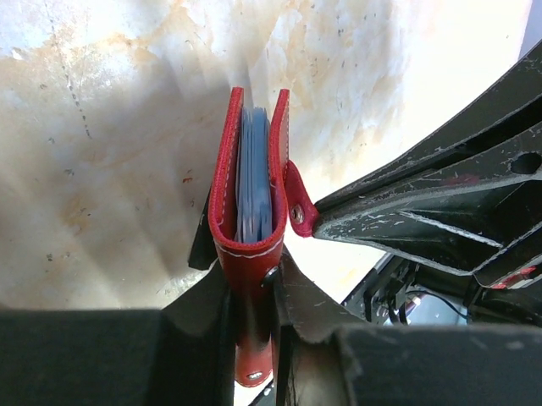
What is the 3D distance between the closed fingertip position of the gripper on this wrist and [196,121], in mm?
59

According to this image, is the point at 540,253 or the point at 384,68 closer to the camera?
the point at 540,253

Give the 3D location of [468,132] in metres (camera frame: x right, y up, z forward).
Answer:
(0.076, 0.027, 0.144)

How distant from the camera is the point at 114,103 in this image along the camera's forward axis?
124mm

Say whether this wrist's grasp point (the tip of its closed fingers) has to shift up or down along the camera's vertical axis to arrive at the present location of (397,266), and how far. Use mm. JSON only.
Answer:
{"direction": "down", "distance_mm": 44}

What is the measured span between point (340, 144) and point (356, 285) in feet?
0.530

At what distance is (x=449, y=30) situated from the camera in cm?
29.3

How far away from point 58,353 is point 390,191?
0.443 ft

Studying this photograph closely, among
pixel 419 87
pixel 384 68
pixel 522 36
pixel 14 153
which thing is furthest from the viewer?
pixel 522 36

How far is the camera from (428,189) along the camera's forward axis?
5.57 inches

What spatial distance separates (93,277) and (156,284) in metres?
0.031

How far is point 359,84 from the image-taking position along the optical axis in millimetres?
228

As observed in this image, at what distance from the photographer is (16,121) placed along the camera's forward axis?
0.343ft

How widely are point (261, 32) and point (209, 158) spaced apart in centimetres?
6.0

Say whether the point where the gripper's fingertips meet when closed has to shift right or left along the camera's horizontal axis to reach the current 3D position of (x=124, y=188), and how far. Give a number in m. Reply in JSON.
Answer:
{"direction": "left", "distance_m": 0.050}

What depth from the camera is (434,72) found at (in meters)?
0.299

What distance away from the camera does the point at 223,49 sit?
14.9cm

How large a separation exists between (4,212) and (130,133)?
0.048m

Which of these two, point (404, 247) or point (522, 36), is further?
point (522, 36)

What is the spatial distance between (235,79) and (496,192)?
0.119 m

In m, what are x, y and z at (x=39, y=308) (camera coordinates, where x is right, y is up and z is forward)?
(-0.084, -0.038, 0.129)

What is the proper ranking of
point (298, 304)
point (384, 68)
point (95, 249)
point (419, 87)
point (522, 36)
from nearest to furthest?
point (298, 304) → point (95, 249) → point (384, 68) → point (419, 87) → point (522, 36)

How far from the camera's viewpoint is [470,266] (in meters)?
0.172

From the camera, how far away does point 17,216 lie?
113mm

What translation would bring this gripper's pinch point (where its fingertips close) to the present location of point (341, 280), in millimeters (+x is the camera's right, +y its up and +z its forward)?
(65, -46, 161)

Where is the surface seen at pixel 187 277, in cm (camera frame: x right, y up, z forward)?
(-4.1, -3.7, 17.8)

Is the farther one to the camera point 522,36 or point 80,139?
point 522,36
